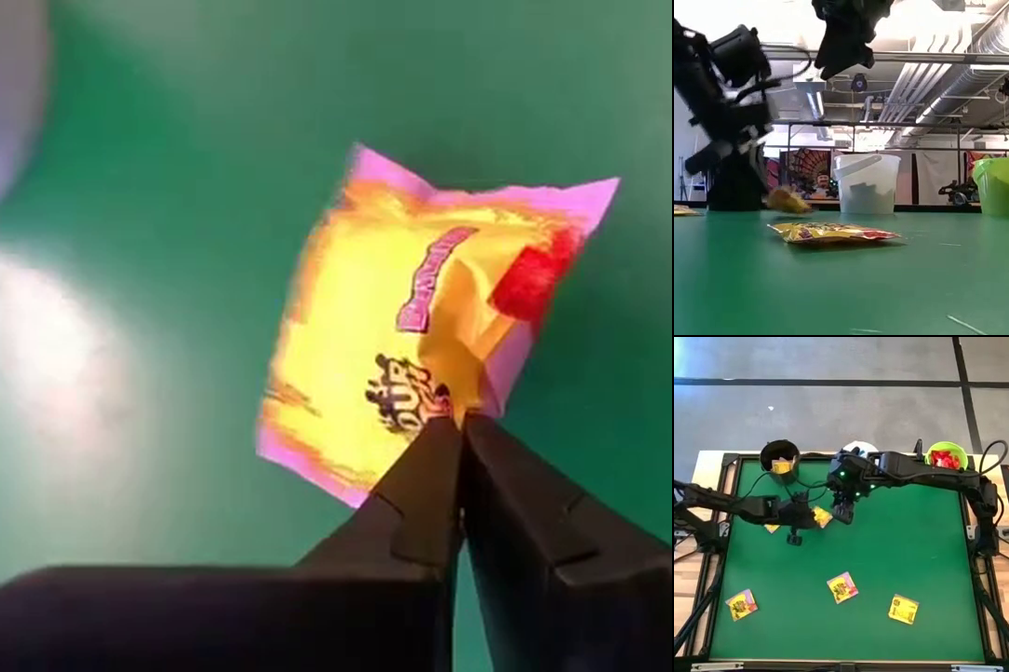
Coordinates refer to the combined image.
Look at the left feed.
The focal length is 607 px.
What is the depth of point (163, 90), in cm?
19.7
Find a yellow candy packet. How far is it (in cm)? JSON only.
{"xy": [422, 318], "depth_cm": 11.0}
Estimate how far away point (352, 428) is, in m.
0.12
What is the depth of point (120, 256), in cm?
19.5
